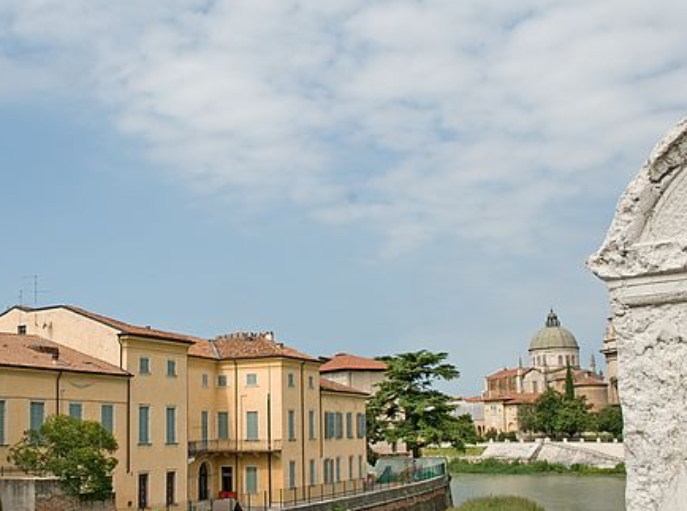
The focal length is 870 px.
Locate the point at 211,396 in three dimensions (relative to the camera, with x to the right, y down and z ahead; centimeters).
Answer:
(-596, 636, 3849)

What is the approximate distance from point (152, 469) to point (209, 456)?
18.9 ft

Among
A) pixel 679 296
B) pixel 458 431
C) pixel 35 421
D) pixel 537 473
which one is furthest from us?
pixel 537 473

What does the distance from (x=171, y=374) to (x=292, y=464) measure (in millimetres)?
7946

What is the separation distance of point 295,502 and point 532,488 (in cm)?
2566

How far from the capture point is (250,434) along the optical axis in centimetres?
3832

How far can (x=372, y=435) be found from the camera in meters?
54.3

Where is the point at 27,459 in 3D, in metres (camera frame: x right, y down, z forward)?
(-9.68, 6.25, 25.40)

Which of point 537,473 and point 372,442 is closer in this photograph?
point 372,442

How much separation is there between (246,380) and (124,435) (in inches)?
332

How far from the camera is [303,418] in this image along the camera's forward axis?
4088 centimetres

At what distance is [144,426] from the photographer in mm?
32673

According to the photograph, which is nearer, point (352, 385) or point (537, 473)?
point (352, 385)

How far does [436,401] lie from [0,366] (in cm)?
2760

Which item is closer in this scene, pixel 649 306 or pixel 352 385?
pixel 649 306

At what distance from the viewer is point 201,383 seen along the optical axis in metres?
37.9

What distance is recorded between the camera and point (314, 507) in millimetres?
34902

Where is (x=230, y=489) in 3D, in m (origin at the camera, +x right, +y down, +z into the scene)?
(-5.11, 10.61, 38.29)

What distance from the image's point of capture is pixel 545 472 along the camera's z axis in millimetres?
71207

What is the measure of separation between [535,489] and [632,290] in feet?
193

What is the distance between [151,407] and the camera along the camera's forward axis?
1314 inches

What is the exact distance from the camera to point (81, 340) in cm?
3330

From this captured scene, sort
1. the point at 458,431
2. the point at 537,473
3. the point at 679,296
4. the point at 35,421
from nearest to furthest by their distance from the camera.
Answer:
the point at 679,296, the point at 35,421, the point at 458,431, the point at 537,473
